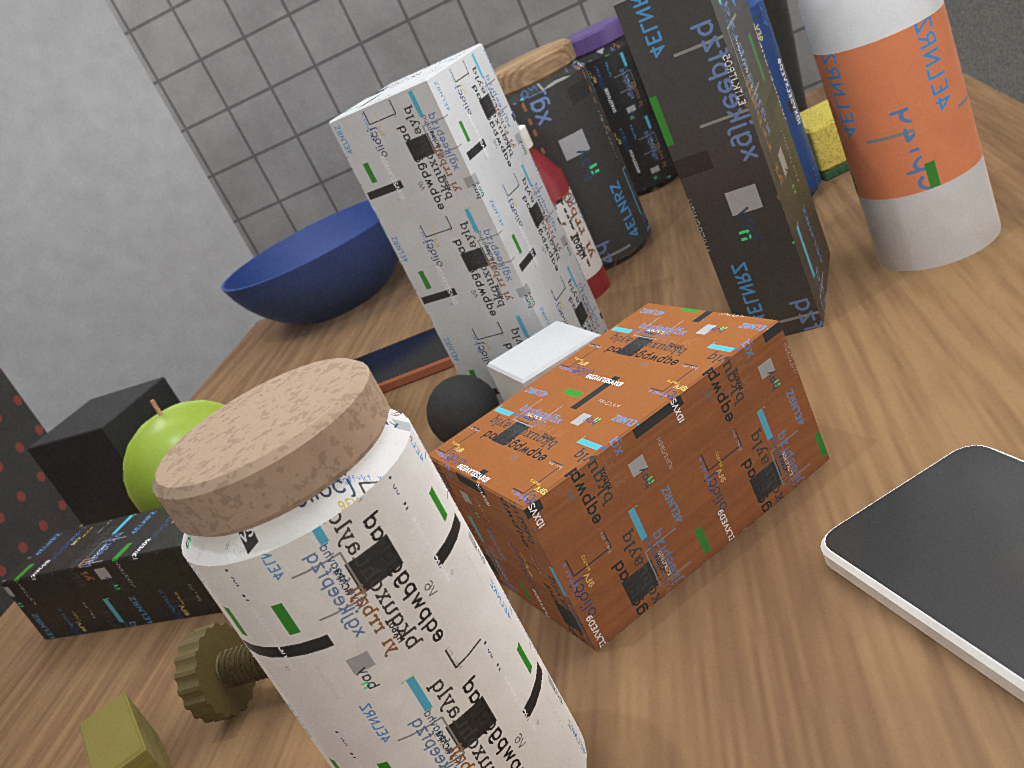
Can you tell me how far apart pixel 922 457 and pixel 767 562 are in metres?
0.07

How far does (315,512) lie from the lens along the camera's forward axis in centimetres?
22.7

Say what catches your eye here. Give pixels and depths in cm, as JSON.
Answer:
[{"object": "bolt", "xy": [215, 673], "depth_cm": 39.3}]

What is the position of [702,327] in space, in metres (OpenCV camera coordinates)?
(0.074, -0.022, 0.378)

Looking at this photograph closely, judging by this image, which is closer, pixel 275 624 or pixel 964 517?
pixel 275 624

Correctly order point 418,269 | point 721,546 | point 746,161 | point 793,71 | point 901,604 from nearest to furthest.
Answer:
1. point 901,604
2. point 721,546
3. point 746,161
4. point 418,269
5. point 793,71

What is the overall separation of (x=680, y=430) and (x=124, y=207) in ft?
11.25

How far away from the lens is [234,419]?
256 mm

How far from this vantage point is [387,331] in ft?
2.62

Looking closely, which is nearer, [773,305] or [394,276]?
[773,305]

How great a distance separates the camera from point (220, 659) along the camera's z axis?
1.296ft

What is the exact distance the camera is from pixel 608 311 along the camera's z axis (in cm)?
62.1

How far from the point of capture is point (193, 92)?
40.71 inches

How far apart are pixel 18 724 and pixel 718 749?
36.6cm

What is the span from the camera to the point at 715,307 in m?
0.55

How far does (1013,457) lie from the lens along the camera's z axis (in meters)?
0.32

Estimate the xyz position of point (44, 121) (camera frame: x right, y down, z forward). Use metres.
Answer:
(-1.554, -0.872, 3.244)

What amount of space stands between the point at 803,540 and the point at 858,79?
9.04 inches
